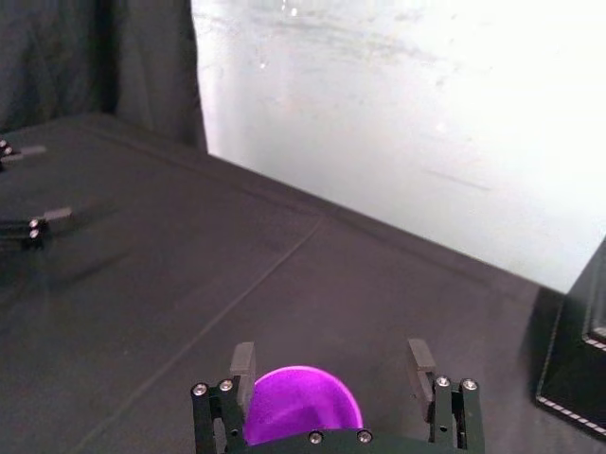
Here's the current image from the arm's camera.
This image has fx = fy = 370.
depth of point 167,38
Answer: 29.2 in.
Straight-line distance, point 311,122 to point 422,26?
Answer: It's about 11.3 in.
Could you estimate how much farther point 422,26 is from the camera than point 415,239?
Answer: Point 422,26 is 4.9 in farther back.
Is point 279,210 nearer to the point the photo was taken from than point 311,122?
Answer: yes
